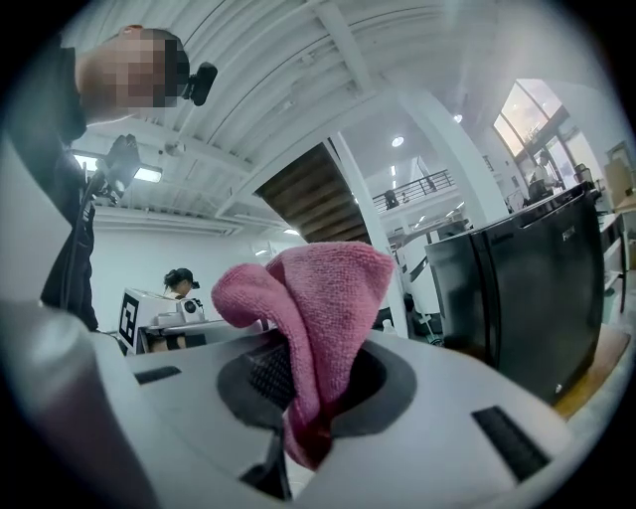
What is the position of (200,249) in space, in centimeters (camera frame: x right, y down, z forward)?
(-213.0, -4.2, 235.0)

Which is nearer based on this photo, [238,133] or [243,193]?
[238,133]

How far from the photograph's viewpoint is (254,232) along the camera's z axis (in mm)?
3610

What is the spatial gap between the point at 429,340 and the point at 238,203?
10.689ft

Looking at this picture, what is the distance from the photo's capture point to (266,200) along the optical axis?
238.6 centimetres

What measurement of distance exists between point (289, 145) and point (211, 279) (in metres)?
2.508

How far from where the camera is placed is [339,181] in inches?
86.65

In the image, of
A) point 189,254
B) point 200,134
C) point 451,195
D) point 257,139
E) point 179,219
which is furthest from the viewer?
point 451,195

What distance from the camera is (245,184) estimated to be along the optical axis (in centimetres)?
186.9

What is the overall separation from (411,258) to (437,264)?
113.9 centimetres

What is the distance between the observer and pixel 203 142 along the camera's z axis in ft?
3.953

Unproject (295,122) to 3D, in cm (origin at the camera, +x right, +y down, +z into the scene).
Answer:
(-24.2, -149.3, 142.0)

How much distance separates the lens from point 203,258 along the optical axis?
235.2 centimetres

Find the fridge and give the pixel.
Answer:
(517, 288)

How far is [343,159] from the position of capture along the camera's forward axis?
4.666 feet

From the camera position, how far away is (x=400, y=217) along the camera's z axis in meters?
5.947

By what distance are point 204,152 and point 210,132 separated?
23.0 centimetres

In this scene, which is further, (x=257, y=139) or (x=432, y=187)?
(x=432, y=187)
